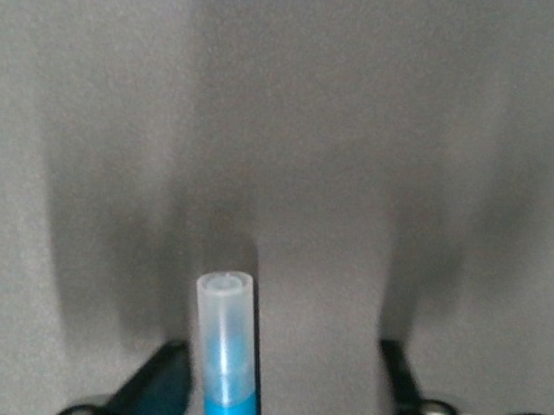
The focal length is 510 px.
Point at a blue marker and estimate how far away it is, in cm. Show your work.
Pixel: (224, 294)
Opposite edges: (204, 389), (255, 387)
Span in pixels = sqrt((255 - 204)^2 + (389 - 387)^2) = 51 px
True span: about 1.4 cm
Distance from the camera = focal length * true span / span in pixels = 510 * 1.4 / 51 = 14.0 cm
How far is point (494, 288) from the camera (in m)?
0.154
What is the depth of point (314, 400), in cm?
15.5
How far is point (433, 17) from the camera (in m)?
0.132
